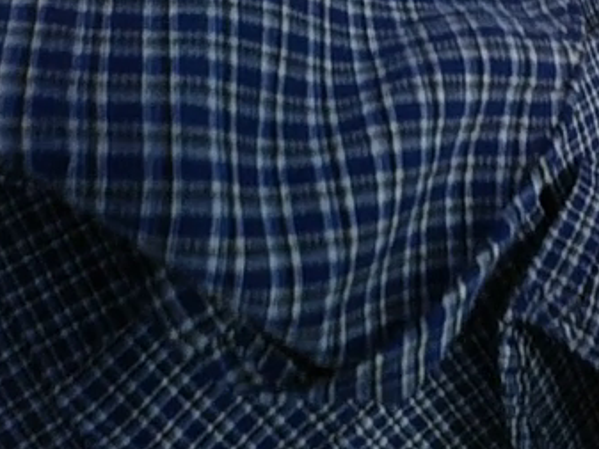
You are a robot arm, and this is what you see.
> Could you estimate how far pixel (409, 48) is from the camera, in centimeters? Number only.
10
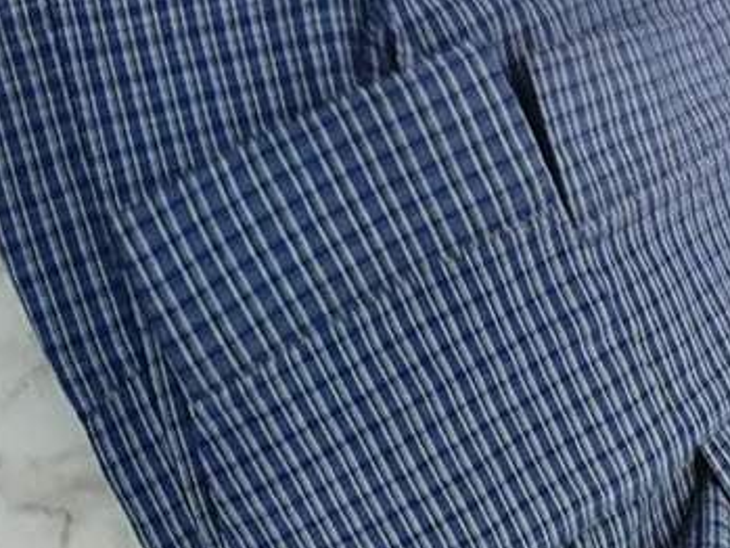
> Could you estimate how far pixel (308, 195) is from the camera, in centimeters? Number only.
18
